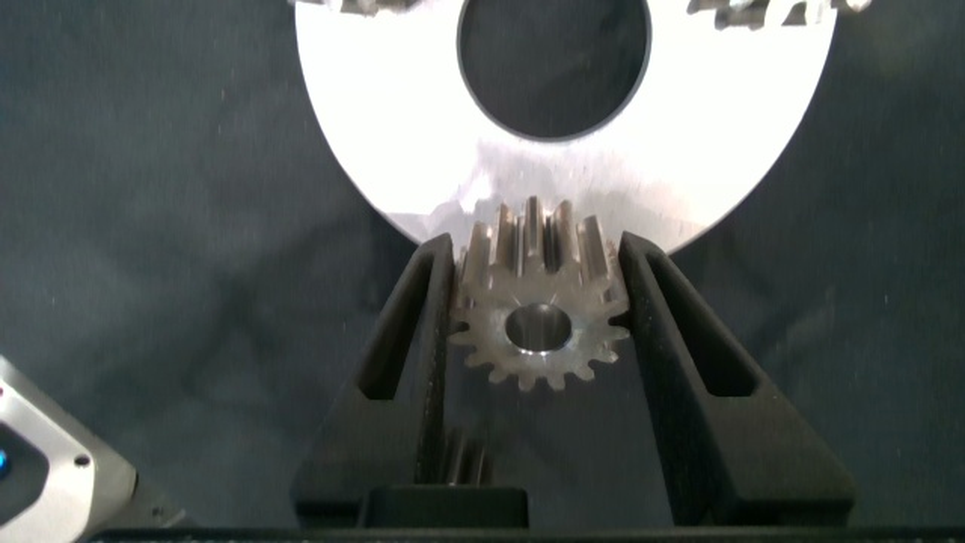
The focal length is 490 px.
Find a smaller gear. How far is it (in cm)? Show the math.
Position in the image: (537, 314)
Edges: (459, 289), (627, 300)
Span in the image = √((627 − 459)² + (300 − 289)²) = 168 px
Physical span ≈ 3.6 cm
Distance = focal length × physical span / span in the image = 490 × 3.6 / 168 = 10.5 cm
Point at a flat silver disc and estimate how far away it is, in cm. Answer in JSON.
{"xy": [391, 136], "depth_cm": 14.3}
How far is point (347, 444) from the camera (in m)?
0.07
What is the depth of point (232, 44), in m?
0.14
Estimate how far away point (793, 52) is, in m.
0.12
